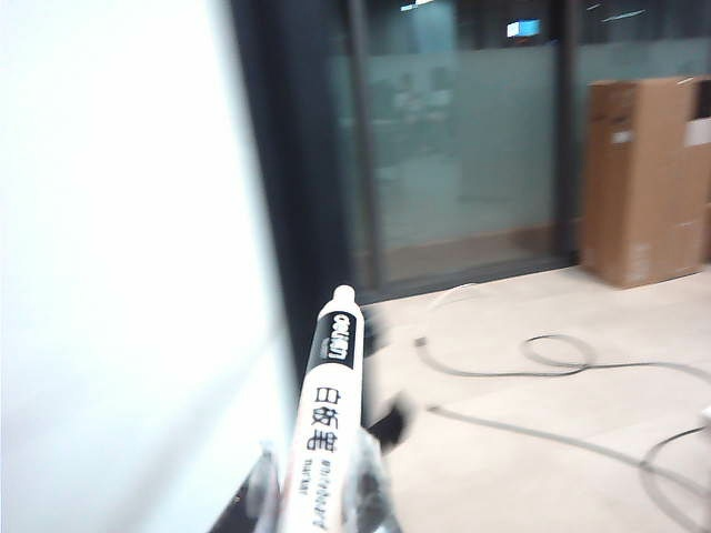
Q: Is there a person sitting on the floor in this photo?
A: No, nobody is sitting on the floor.
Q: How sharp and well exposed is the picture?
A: It is rather blurry in places, and the white area on the left is very bright and washed out.
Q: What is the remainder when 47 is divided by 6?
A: The remainder is 5.
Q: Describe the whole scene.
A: A gripper holds a white whiteboard marker upright in the foreground, next to a bright white surface on the left. Behind it is a pale floor with dark cables lying across it. Dark-framed glass panels and a tall cardboard box stand at the back.
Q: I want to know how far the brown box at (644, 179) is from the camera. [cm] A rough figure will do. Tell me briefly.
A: Approximately 232 centimeters.
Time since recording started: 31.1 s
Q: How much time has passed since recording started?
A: 31.1 seconds
